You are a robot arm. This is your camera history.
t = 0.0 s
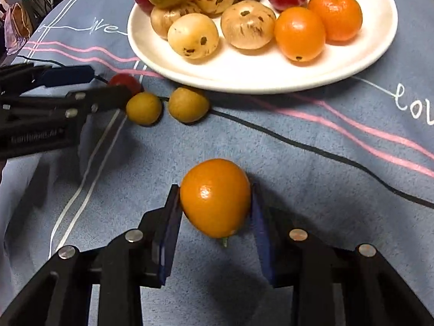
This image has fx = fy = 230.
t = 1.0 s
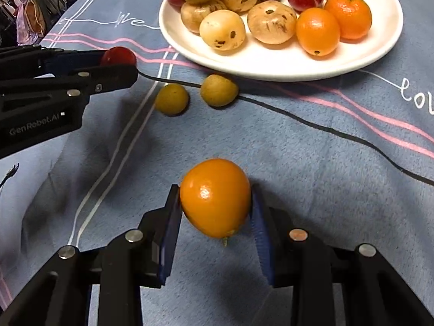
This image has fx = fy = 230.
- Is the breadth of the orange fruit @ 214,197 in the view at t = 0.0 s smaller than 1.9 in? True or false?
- True
